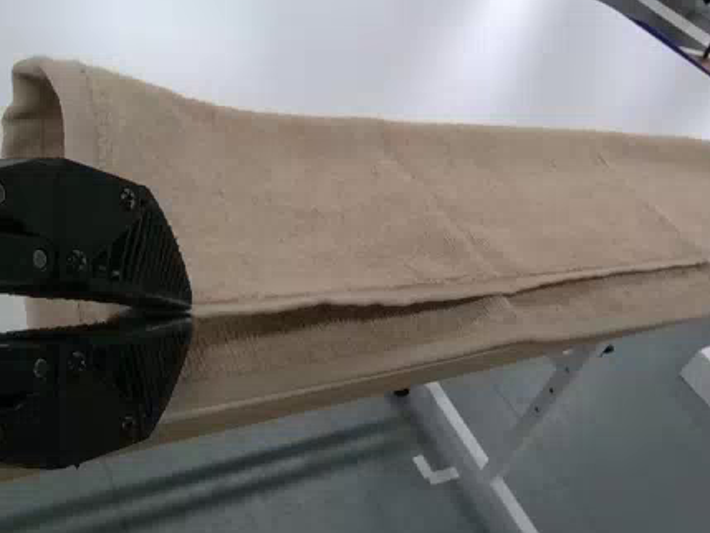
Query: Say whether the spot at pixel (x=492, y=156) is located less than 200mm from the camera that shot this.
Result: no
Query: Along the viewing direction, how far away is the spot at pixel (x=366, y=303)? No need to be exact.
Result: 273mm
Query: Distance from camera: which is greater, the spot at pixel (x=118, y=487) or the spot at pixel (x=9, y=7)?
Result: the spot at pixel (x=118, y=487)
Query: Length of the straight line joining the spot at pixel (x=601, y=520) and the spot at pixel (x=311, y=264)? No need to be exact.
Result: 1219mm
Query: Range to the spot at pixel (x=250, y=78)? No need to be exact.
Result: 429mm
Query: How much is the distance from the spot at pixel (x=118, y=487) to the spot at pixel (x=9, y=7)? No need to be exact.
Result: 832mm
Query: quick check: the spot at pixel (x=311, y=264) or the spot at pixel (x=601, y=520) closer to cam?
Result: the spot at pixel (x=311, y=264)
